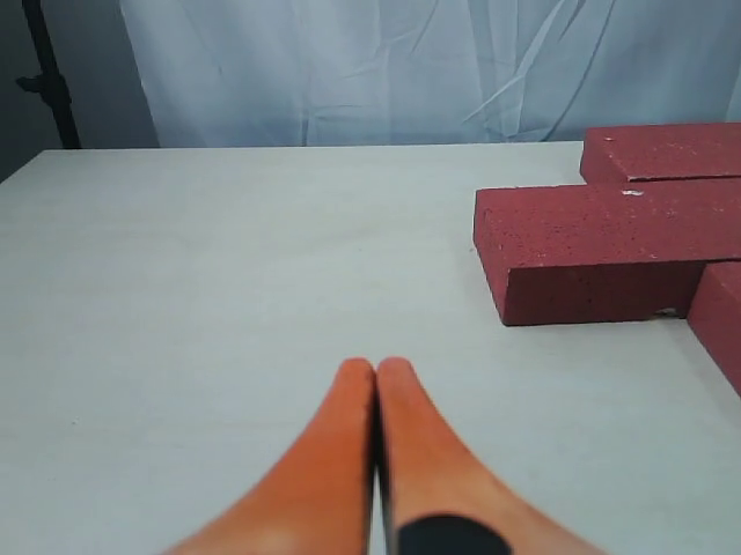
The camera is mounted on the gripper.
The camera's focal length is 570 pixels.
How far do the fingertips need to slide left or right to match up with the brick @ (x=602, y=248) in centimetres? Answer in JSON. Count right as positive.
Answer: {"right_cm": 15.7}
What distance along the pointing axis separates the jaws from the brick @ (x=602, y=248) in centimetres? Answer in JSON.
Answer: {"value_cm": 26.5}
